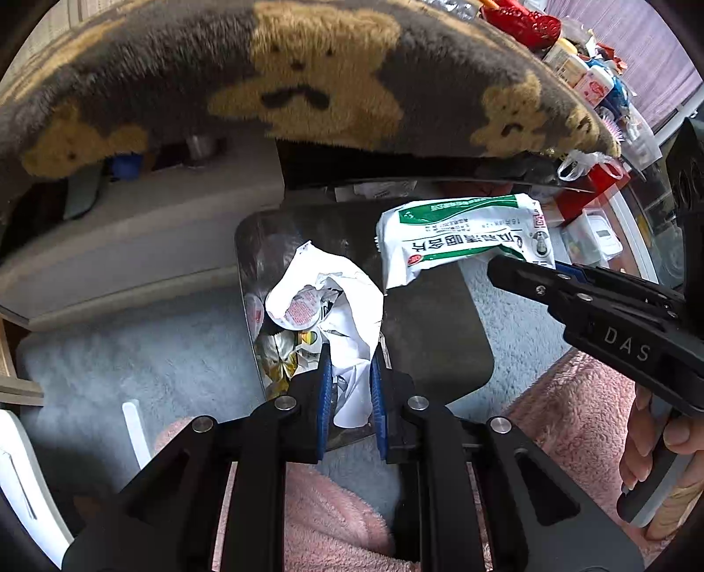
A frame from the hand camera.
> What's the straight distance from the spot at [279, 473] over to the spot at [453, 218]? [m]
Just about 0.153 m.
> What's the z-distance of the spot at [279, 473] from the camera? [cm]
5.1 cm.
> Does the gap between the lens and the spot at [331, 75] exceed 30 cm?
no
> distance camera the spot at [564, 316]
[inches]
Approximately 3.2 in.
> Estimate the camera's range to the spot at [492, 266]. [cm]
About 13.4 cm.
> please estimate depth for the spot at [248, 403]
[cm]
Somewhere near 36.0 cm.
